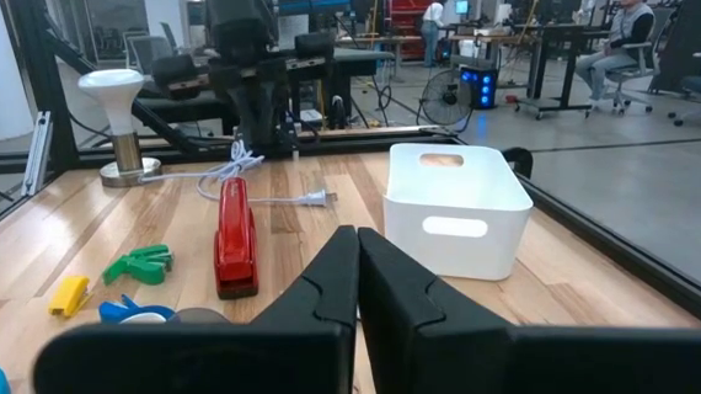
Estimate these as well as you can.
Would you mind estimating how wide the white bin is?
roughly 5.1 in
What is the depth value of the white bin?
roughly 14.7 in
